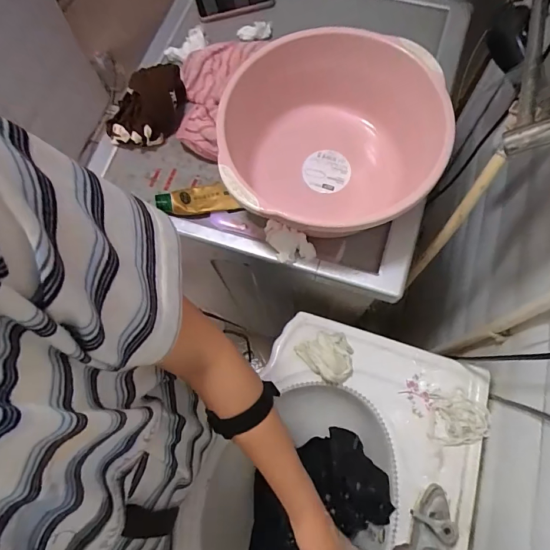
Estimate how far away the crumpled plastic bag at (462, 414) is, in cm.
62.6
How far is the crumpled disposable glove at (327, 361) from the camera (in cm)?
65.5
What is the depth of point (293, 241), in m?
0.573
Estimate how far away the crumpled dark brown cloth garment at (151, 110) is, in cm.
65.7
